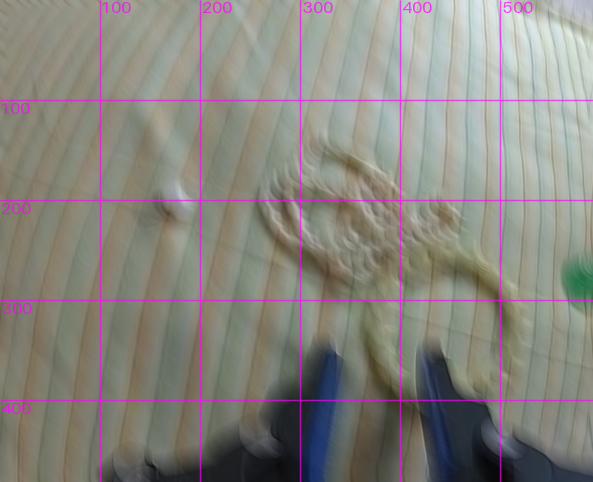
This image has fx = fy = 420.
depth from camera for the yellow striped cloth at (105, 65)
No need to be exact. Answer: About 14 cm from the camera.
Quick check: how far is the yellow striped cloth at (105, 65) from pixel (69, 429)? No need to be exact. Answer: Around 13 cm, point to point.
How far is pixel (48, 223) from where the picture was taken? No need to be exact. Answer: Estimated at 13 cm.
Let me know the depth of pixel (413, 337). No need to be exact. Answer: Maybe 13 cm.
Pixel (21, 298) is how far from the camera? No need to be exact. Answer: Pixel (21, 298) sits about 12 cm away.
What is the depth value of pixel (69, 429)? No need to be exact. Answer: 11 cm or so.
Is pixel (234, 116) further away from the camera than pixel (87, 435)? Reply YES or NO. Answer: YES
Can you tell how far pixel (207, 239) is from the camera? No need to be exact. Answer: It's roughly 13 cm from the lens.
